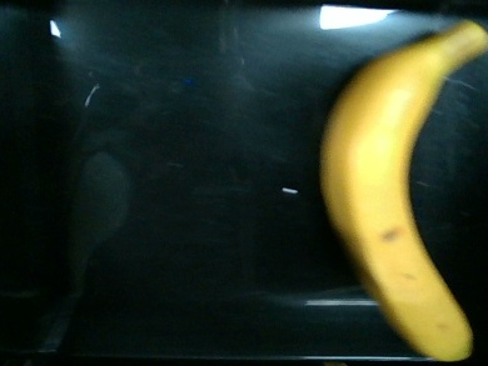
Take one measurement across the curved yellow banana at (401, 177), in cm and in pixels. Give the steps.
Real size: about 15.1 cm
Endpoints: (392, 326), (409, 45)
Size in pixels = sqrt((409 - 392)^2 + (326 - 45)^2) = 282 px
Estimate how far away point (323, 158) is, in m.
0.274
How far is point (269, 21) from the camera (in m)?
0.255
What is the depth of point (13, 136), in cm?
25.8
